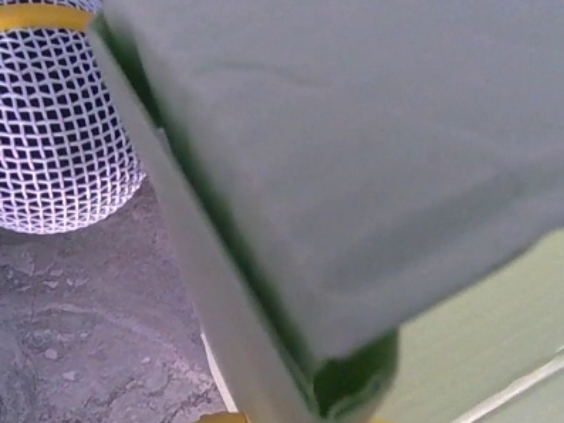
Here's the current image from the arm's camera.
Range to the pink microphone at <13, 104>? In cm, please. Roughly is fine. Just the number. 10
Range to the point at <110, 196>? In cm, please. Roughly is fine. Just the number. 12
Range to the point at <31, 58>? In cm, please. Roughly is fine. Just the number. 10
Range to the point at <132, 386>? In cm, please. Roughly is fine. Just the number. 13
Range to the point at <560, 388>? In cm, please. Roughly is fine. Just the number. 14
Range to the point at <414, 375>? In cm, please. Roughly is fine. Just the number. 13
